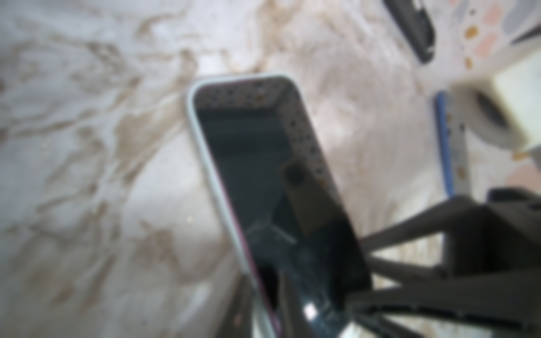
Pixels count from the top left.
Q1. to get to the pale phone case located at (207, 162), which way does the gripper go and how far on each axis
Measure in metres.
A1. 0.029 meters left; 0.050 meters up; 0.030 meters forward

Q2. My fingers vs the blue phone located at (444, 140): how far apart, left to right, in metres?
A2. 0.249 meters right

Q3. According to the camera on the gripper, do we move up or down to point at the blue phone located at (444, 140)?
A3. Up

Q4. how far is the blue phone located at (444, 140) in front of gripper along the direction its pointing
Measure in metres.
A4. 0.192 meters

